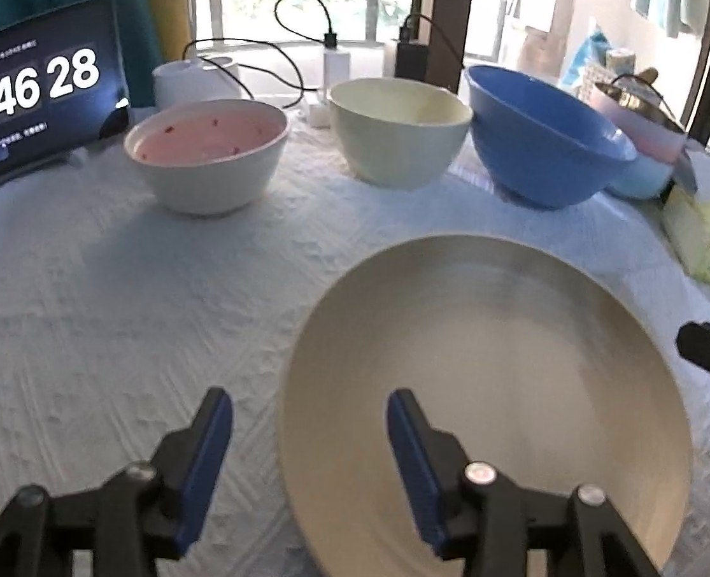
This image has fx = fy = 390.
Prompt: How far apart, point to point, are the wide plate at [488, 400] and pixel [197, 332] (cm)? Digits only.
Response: 14.9

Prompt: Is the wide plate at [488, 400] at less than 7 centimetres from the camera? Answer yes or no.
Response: No.

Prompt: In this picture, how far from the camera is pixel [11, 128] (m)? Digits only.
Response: 0.257

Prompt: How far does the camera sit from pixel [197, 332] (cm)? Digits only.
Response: 19.1

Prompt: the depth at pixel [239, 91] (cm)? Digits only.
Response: 36.1

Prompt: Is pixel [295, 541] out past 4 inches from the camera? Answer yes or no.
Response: Yes.

